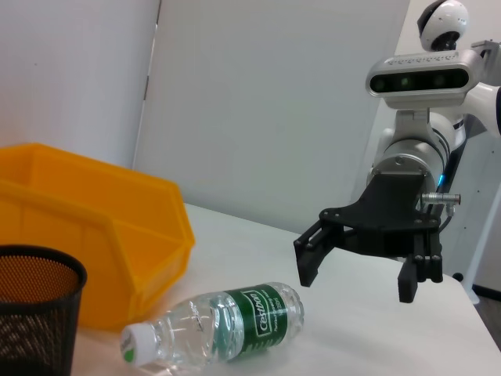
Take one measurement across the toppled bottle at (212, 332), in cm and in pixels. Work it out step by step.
Physical size ≈ 5.9 cm
Edge pixels: (203, 294), (220, 360)
Size in pixels = √((220 - 203)² + (360 - 294)²) = 68 px
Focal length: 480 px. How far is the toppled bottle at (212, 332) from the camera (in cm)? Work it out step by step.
Depth = focal length · physical size / size in pixels = 480 · 5.9 / 68 = 41.6 cm
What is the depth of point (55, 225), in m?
0.42
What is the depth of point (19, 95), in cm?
52.4
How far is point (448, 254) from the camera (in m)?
2.07
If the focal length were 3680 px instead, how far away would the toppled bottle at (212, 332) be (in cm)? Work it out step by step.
Depth = focal length · physical size / size in pixels = 3680 · 5.9 / 68 = 319.3 cm
